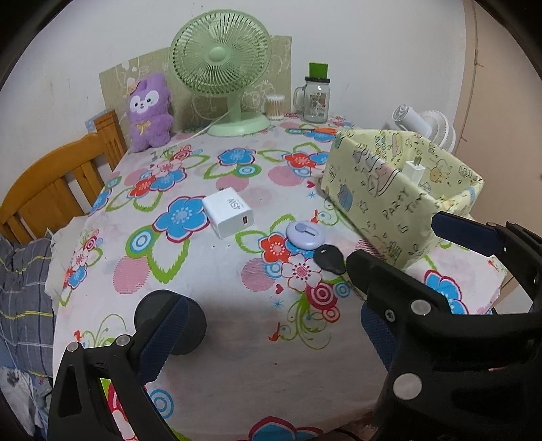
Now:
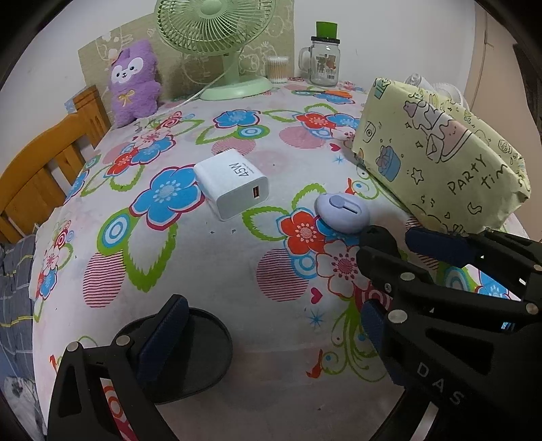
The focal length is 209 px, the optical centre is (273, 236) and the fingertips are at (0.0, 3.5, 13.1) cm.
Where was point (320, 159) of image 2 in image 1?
[297, 194]
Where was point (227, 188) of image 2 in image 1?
[225, 217]
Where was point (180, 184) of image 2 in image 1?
[191, 210]
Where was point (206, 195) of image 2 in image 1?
[210, 220]
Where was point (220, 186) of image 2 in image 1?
[221, 215]
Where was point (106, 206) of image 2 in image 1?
[131, 222]
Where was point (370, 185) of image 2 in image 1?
[332, 214]
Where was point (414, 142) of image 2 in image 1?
[360, 182]
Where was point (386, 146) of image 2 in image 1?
[343, 185]
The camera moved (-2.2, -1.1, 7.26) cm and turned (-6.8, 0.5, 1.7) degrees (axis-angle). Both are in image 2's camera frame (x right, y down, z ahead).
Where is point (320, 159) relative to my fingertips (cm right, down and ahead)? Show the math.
Same point in image 1: (297, 194)
Lens distortion: too large to triangulate
Depth by eye ≈ 21.0 cm
Right of the camera ≈ 5.2 cm
Down from the camera ≈ -8.4 cm
From the fingertips = (right, down, depth) − fingertips = (5.2, -8.4, 21.0) − (0.0, 3.5, 13.1) = (5.2, -11.9, 7.9) cm
Would the fingertips close on that exact spot? no
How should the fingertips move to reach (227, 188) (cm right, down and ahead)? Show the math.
Same point in image 1: (225, 217)
Lens distortion: small
Without the rotation = (225, 217) rotated by (6.8, -0.5, -1.7) degrees = (221, 193)
Parallax in x = 221 − 227 = -6 px, too small to triangulate
Depth by eye ≈ 14.9 cm
Right of the camera ≈ -3.4 cm
Down from the camera ≈ -3.6 cm
From the fingertips = (right, down, depth) − fingertips = (-3.4, -3.6, 14.9) − (0.0, 3.5, 13.1) = (-3.4, -7.1, 1.8) cm
Would the fingertips close on that exact spot? no
